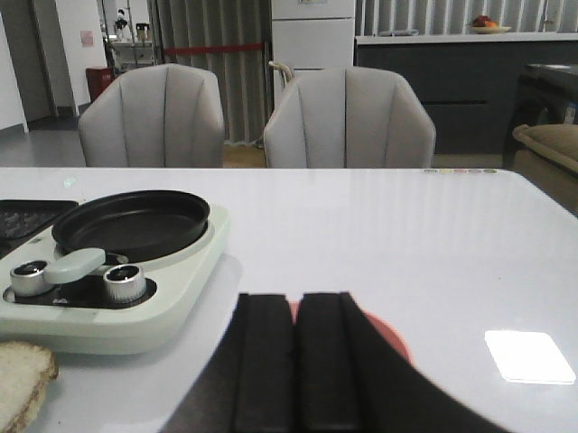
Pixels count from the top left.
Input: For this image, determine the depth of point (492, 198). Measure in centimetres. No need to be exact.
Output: 73
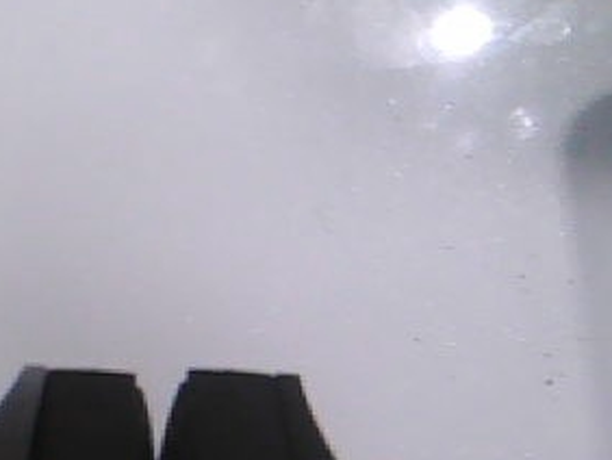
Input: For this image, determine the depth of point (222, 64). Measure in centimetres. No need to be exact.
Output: 47
